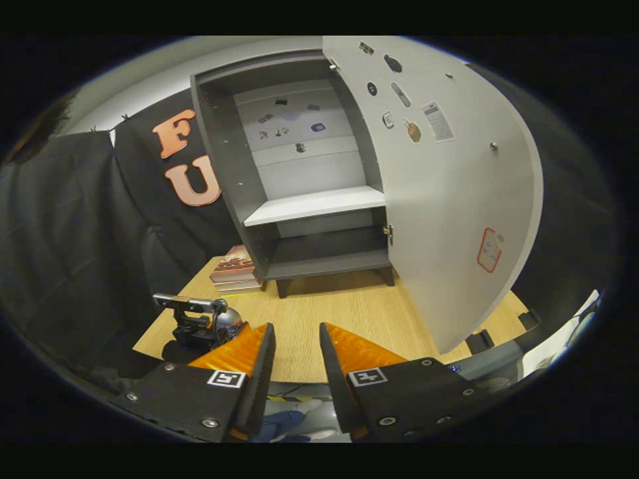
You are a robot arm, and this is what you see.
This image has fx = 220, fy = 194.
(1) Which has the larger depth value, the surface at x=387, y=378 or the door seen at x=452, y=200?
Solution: The door seen at x=452, y=200 sits farther back.
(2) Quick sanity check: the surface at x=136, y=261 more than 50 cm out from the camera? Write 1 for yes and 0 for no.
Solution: 1
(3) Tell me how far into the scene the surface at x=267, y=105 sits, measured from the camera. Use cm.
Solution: I'd say 64.7 cm.
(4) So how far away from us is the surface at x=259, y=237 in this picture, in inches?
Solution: Maybe 26.0 in.
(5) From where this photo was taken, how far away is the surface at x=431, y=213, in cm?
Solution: The camera is 28.5 cm from the surface at x=431, y=213.
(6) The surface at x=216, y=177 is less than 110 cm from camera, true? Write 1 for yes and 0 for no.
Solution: 1
